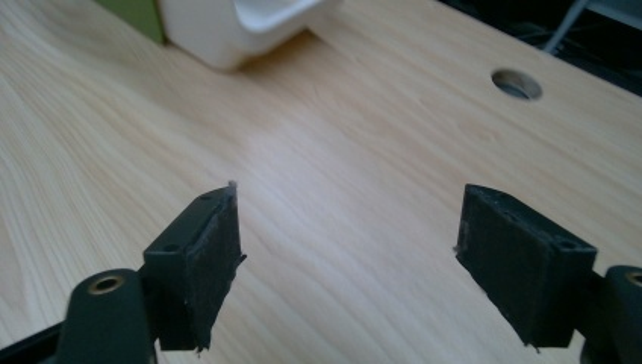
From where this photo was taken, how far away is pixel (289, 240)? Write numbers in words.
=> nineteen centimetres
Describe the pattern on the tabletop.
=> It has fine, streaky grain lines running across it.
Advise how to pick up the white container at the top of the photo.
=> Grip it by its rim and lift gently.
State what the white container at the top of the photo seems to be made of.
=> It seems to be made of smooth plastic.
